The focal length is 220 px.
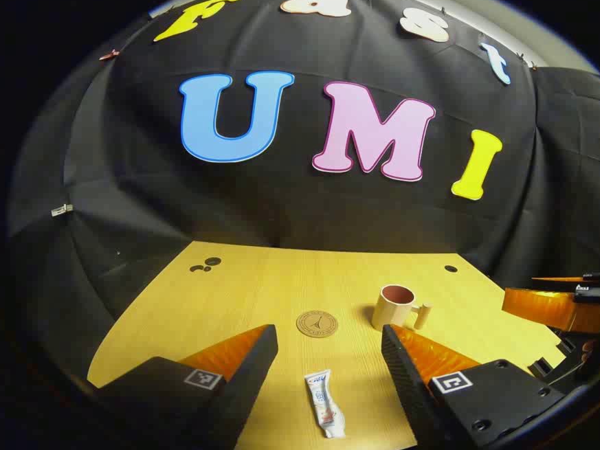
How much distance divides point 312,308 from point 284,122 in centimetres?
57.0

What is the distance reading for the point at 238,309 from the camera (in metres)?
0.477

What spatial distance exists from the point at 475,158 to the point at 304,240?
28.51 inches

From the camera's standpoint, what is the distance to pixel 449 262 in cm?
74.6

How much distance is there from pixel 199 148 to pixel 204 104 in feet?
0.498

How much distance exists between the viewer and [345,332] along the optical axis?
0.422 metres

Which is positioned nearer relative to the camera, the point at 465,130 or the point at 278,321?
the point at 278,321

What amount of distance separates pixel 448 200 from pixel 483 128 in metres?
0.359

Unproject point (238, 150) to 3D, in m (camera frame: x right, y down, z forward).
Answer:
(-0.185, -0.245, 0.593)

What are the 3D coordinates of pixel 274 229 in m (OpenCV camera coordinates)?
(-0.088, 0.016, 0.755)

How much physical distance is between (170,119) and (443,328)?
3.346ft

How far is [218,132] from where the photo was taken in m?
0.564

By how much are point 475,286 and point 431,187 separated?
17.31 inches

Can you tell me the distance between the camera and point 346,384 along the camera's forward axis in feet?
0.936

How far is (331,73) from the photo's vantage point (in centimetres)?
49.6

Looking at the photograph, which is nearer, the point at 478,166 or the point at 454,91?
the point at 454,91

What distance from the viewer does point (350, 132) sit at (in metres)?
0.584

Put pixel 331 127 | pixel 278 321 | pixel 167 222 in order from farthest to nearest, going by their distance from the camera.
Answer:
1. pixel 167 222
2. pixel 331 127
3. pixel 278 321

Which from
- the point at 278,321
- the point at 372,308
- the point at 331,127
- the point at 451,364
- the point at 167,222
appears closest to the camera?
the point at 451,364

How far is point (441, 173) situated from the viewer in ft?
2.052

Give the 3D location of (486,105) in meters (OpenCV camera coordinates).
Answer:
(0.643, -0.519, 0.468)

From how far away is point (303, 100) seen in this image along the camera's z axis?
1.773 feet

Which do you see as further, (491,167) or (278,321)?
(491,167)
